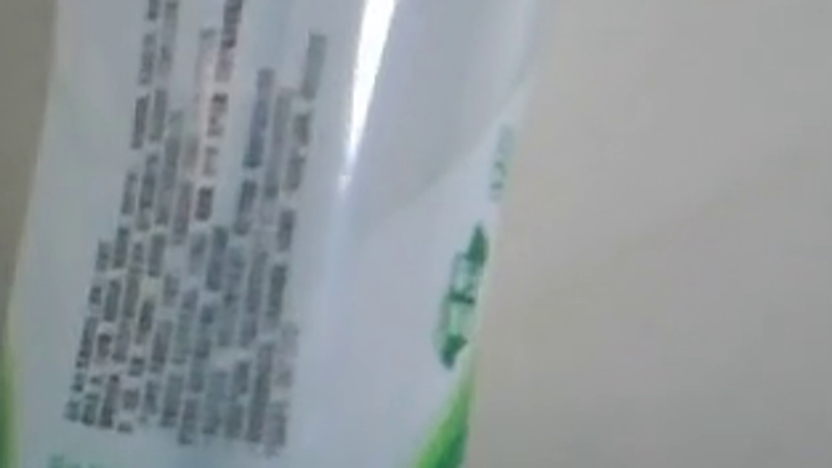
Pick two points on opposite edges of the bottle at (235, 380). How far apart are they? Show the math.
Actual size: about 5.1 cm
Edges: (6, 343), (463, 418)
Size in the image = sqrt((463 - 6)^2 + (418 - 343)^2) = 463 px
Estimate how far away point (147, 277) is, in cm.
13.4
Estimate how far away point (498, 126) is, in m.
0.145
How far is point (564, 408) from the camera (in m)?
0.179
